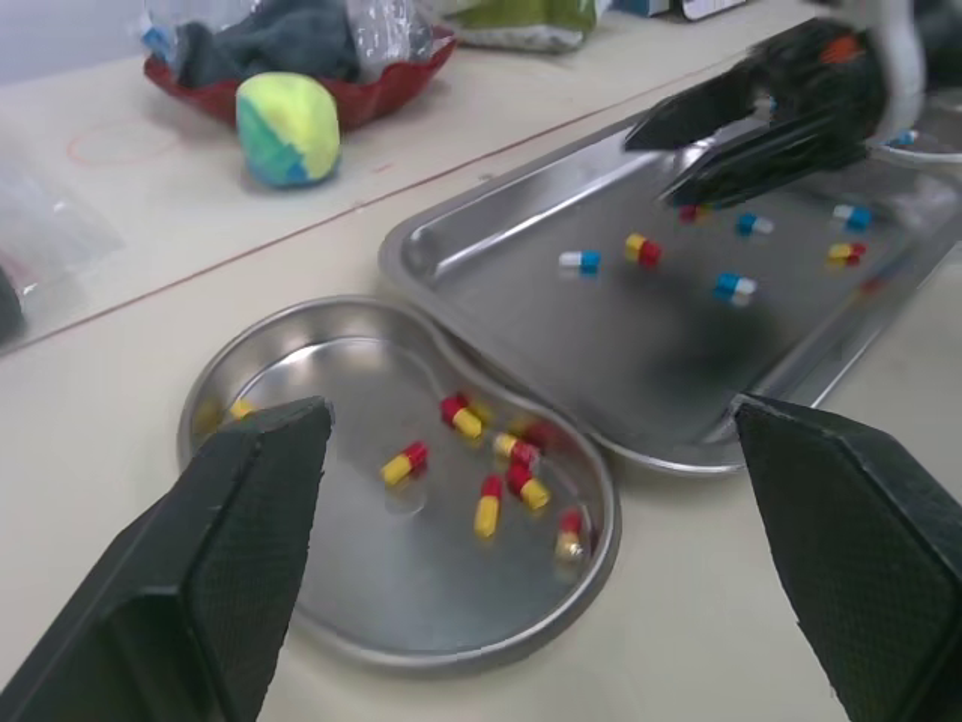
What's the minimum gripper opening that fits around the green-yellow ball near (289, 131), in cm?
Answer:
6.0 cm or so.
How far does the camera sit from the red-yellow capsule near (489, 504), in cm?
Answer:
20.9 cm.
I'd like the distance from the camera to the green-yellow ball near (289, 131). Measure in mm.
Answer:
Depth: 352 mm.
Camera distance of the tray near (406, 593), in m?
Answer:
Approximately 0.192 m.
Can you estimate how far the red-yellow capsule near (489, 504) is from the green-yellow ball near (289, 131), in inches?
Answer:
It's about 10.4 in.
